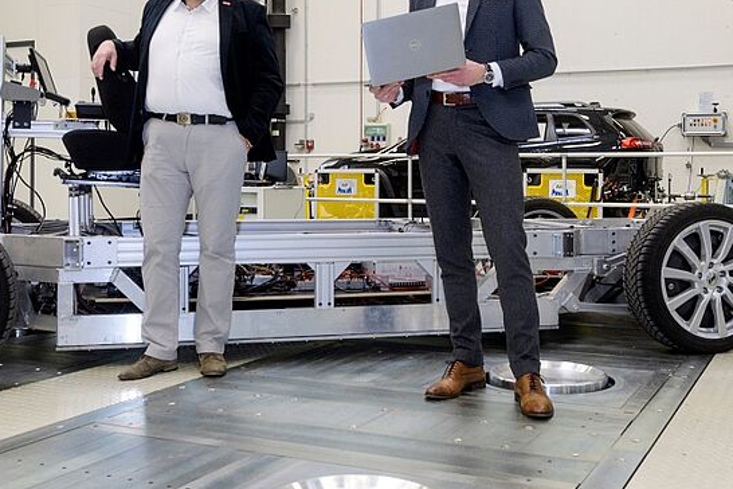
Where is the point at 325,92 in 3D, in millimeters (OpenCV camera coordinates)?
(-625, -2320, 14205)

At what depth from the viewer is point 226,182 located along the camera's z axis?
3.25 meters

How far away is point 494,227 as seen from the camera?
2.80m

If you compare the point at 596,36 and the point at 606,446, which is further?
the point at 596,36

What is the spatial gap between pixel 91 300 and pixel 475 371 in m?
1.54

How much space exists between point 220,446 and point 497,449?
70 centimetres

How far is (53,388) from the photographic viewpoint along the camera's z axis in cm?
309

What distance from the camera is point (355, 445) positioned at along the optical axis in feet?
7.97

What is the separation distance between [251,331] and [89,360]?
2.16 ft

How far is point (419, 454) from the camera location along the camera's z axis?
235 cm

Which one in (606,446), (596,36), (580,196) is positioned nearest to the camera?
(606,446)

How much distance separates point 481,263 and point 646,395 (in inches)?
57.7

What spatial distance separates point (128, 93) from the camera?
11.8 feet

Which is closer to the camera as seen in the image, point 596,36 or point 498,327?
point 498,327

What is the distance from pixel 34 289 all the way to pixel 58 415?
40.9 inches

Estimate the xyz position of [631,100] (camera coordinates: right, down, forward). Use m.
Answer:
(3.47, -1.90, 12.44)

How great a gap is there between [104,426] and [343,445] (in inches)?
27.1

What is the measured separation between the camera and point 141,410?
9.12 ft

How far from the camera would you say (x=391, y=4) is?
13.8m

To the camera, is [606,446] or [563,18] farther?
[563,18]

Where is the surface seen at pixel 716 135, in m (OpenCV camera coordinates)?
(4.32, -1.36, 11.80)

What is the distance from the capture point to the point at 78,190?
354cm

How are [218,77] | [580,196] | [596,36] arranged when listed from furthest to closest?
1. [596,36]
2. [580,196]
3. [218,77]
